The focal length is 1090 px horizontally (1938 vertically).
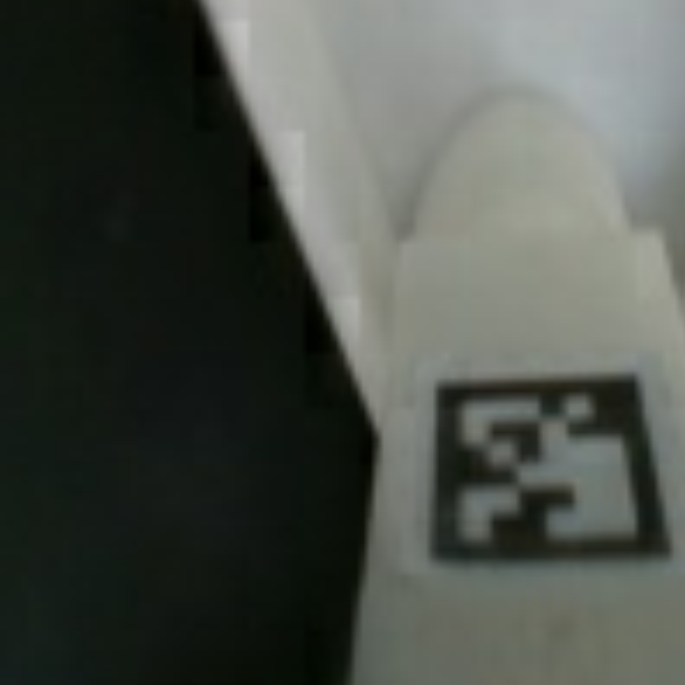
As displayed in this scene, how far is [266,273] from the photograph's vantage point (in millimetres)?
161

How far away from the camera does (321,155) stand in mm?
133

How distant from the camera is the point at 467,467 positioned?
0.271ft

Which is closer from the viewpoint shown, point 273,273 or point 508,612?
point 508,612

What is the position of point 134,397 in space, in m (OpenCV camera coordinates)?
(-0.030, 0.004, 0.168)

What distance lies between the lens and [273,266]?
16.1 centimetres

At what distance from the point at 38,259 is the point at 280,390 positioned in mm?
36

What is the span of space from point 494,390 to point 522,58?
6.6cm

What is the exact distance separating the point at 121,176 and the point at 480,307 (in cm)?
7.9

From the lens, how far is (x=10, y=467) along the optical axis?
0.566 feet

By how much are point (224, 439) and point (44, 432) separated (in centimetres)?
2.6

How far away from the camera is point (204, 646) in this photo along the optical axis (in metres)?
0.177

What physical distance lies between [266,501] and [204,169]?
1.21 inches

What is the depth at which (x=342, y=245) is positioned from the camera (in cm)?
13.1

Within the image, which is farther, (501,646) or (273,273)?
(273,273)

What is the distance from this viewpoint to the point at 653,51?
146mm

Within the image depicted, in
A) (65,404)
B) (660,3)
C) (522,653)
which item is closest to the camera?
(522,653)

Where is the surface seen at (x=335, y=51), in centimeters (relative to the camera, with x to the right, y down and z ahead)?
(-0.1, -2.2, 15.0)

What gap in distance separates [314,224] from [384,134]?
26mm

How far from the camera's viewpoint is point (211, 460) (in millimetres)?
169

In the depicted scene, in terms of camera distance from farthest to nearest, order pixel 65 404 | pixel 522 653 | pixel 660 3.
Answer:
pixel 65 404
pixel 660 3
pixel 522 653

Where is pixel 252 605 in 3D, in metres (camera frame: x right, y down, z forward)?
(-0.014, 0.023, 0.174)

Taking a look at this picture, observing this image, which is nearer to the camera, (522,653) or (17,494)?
(522,653)
